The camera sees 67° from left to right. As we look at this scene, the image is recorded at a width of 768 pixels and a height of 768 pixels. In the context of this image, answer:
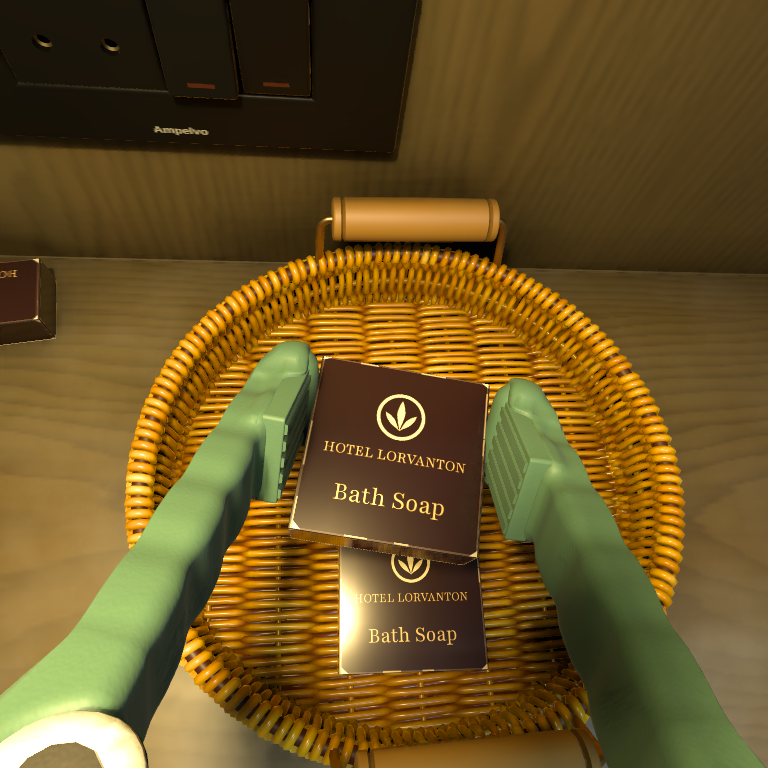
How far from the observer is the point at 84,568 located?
228 mm

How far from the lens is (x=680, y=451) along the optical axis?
0.273m

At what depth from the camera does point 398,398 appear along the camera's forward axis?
175 millimetres

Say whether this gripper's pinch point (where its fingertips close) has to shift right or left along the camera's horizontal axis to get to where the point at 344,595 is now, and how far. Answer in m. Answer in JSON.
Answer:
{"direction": "left", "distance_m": 0.019}

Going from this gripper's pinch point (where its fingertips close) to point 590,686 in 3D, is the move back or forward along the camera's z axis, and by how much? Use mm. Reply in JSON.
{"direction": "back", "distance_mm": 71}

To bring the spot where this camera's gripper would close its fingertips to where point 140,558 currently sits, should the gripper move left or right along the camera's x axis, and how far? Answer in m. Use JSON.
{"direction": "left", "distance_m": 0.044}

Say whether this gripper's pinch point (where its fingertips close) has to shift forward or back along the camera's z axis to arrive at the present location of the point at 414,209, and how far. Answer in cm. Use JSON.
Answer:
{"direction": "forward", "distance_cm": 5.1}

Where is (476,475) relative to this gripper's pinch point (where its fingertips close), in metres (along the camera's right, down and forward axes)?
(0.022, 0.018, -0.008)

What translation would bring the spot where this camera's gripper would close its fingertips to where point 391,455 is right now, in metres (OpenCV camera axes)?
(-0.003, 0.012, -0.009)

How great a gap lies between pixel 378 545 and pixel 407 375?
5.1 cm

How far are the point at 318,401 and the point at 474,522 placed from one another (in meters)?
0.057

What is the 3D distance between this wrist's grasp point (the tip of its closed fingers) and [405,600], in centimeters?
7.8

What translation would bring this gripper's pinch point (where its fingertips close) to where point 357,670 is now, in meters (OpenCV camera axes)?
(-0.014, 0.091, 0.024)

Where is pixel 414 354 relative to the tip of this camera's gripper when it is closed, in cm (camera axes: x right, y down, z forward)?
(0.9, -2.2, 10.0)

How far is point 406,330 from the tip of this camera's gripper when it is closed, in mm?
105

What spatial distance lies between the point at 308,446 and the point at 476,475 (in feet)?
0.162

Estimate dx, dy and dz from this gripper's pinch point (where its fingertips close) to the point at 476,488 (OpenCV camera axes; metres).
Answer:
(0.022, 0.022, -0.009)

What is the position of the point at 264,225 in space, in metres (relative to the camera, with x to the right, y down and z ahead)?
(-0.055, -0.072, 0.265)

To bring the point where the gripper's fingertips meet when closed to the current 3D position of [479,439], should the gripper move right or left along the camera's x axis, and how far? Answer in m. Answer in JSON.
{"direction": "right", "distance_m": 0.023}

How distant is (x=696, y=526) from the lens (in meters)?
0.259
